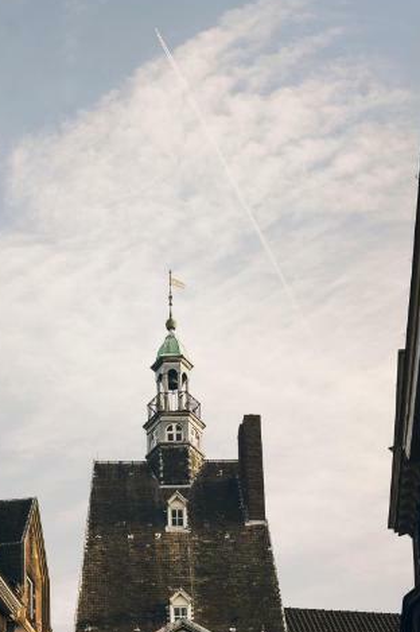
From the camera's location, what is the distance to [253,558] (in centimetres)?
7302

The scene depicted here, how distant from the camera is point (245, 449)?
7603 centimetres

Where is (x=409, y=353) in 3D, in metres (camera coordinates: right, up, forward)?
(3.35, -0.63, 28.96)

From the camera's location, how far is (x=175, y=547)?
73634 mm

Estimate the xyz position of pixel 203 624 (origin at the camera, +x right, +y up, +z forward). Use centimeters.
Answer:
(-24, -1261, 7007)

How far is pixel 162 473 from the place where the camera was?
76.6 m

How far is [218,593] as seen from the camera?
71374mm

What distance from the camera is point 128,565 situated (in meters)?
72.9

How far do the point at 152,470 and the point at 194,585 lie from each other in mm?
7141

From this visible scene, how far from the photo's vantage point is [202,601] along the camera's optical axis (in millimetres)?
71160

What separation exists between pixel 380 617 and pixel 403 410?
4091 cm

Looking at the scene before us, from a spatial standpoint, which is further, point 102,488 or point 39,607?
point 102,488

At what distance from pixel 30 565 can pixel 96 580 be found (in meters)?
18.8

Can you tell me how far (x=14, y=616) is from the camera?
49179 millimetres

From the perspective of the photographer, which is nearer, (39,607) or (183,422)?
(39,607)

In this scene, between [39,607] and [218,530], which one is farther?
[218,530]

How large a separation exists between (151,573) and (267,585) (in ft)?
16.2

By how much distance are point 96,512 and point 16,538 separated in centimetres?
2257

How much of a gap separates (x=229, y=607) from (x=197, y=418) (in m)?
11.3

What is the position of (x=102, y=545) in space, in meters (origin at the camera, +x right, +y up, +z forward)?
(-4.61, -9.87, 73.87)

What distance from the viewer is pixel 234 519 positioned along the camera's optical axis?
245ft
